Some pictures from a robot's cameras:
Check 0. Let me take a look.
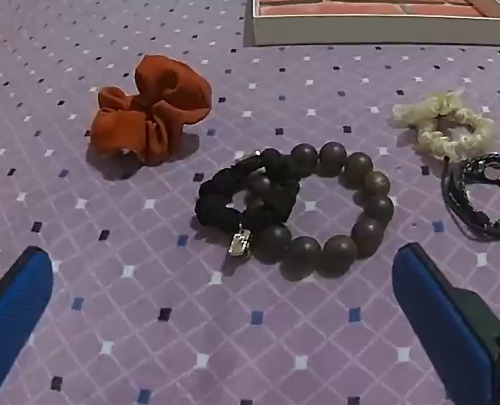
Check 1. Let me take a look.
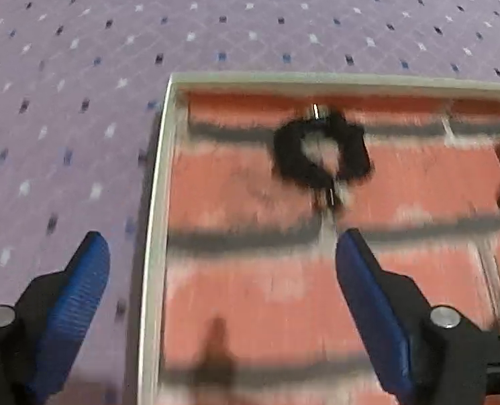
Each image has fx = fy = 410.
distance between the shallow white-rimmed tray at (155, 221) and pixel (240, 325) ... 7 centimeters
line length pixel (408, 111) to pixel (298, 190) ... 11 centimeters
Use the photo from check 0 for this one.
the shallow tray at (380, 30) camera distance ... 41 centimeters
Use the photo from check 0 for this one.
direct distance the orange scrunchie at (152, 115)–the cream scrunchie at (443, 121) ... 23 centimeters
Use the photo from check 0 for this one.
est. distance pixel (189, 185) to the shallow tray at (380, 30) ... 28 centimeters
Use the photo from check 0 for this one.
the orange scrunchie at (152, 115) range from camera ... 29 centimeters
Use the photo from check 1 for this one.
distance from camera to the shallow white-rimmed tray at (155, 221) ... 21 centimeters
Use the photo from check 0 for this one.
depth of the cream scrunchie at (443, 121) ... 30 centimeters
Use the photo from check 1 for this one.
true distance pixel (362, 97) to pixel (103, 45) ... 22 centimeters
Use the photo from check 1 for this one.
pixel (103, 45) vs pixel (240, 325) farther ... pixel (103, 45)
